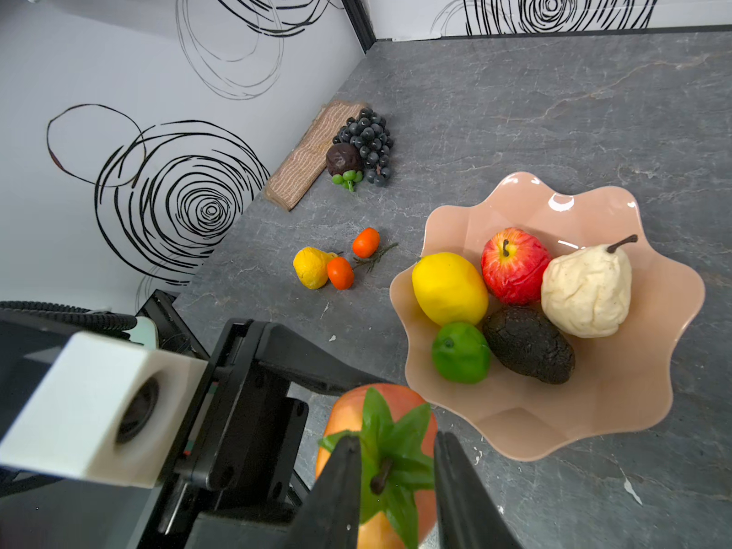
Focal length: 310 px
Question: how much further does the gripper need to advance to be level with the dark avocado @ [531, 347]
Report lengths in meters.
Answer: 0.142 meters.

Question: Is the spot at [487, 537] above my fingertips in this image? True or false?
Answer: False.

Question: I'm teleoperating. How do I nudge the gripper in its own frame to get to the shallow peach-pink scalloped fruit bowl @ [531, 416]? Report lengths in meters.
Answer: 0.118 meters right, 0.132 meters down and 0.118 meters forward.

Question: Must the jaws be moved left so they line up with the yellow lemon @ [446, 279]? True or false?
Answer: False.

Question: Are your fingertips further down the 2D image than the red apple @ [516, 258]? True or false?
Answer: True.

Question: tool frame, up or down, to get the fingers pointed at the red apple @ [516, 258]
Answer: Down.

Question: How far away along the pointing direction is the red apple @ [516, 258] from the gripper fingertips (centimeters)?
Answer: 19.7 centimeters.

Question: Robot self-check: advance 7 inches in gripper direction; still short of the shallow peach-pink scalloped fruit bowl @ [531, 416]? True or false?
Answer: False.

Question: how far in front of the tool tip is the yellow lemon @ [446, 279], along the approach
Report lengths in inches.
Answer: 7.6 inches.

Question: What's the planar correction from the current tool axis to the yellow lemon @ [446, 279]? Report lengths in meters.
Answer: 0.052 meters right and 0.049 meters down.

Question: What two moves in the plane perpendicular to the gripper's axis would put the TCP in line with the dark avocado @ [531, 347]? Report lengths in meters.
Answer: 0.118 meters right and 0.083 meters down.

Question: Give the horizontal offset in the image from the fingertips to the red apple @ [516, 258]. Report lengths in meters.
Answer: 0.116 meters right.

